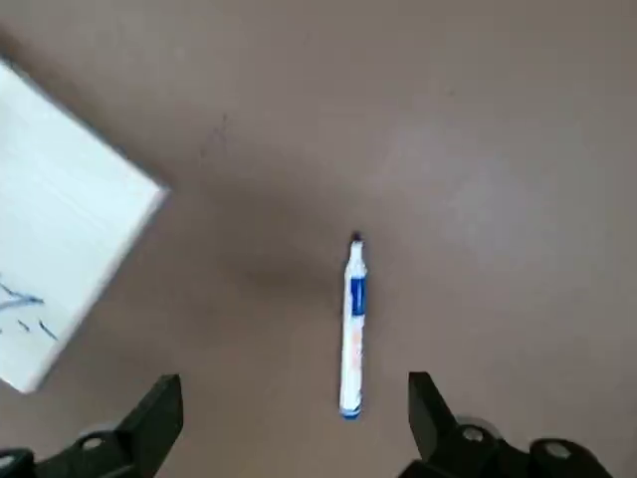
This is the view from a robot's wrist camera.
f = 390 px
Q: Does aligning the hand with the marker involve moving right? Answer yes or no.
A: Yes
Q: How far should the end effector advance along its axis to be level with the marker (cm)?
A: 11.4 centimeters
